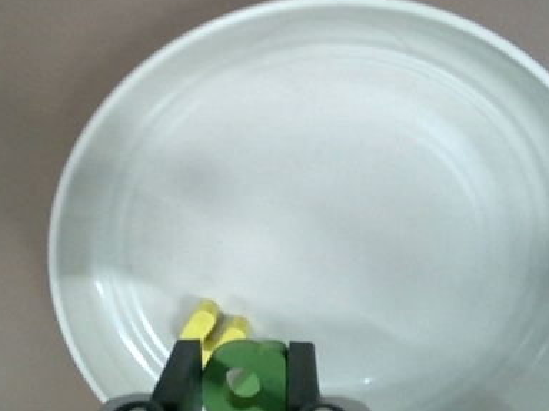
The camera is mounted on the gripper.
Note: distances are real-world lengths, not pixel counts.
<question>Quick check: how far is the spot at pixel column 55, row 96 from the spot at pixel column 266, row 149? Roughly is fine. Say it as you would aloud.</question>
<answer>eight centimetres</answer>
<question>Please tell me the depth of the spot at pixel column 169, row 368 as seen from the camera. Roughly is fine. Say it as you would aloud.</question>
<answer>fourteen centimetres</answer>
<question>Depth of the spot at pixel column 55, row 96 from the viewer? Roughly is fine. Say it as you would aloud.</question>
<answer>twenty centimetres</answer>
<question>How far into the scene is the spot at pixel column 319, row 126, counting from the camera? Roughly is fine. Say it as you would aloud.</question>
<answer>nineteen centimetres</answer>
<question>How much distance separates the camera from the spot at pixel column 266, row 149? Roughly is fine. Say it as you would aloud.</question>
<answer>twenty centimetres</answer>
